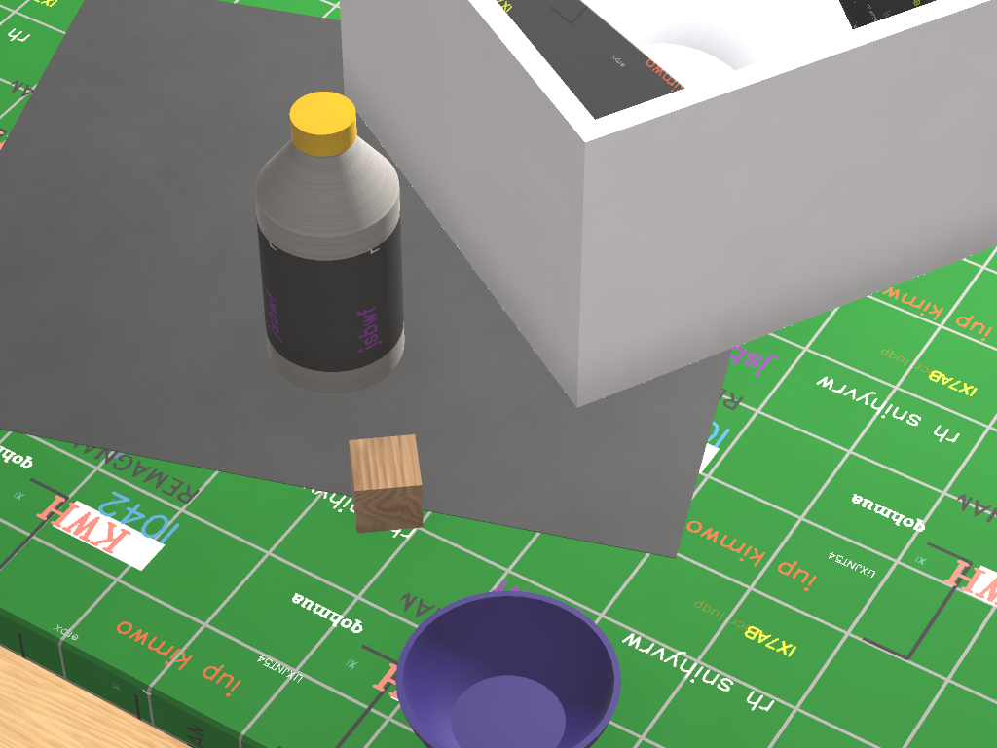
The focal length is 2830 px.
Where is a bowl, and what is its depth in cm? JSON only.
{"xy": [508, 675], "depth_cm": 124.8}
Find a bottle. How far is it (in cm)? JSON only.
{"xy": [330, 252], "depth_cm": 130.3}
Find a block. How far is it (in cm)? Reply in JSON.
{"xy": [386, 483], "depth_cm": 129.1}
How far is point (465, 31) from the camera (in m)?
1.33
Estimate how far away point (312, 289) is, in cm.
132.1
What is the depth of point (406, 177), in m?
1.48
